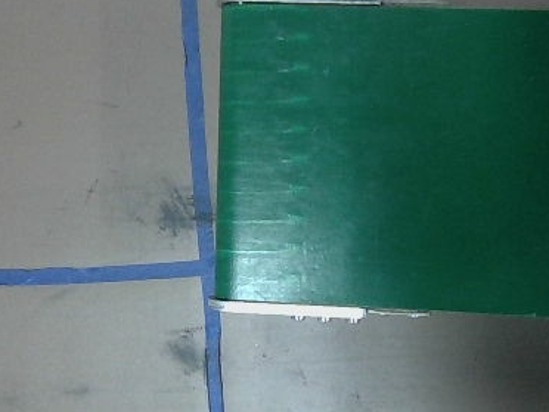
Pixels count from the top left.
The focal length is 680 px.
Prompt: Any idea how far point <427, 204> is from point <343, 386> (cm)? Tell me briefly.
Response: A straight line from point <427, 204> to point <343, 386> would be 14.2 centimeters long.

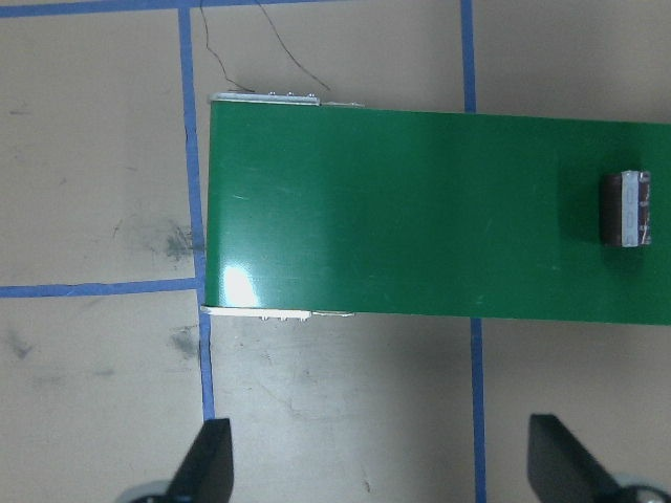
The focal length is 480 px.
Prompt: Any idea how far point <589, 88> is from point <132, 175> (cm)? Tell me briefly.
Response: A straight line from point <589, 88> to point <132, 175> would be 40.9 centimeters long.

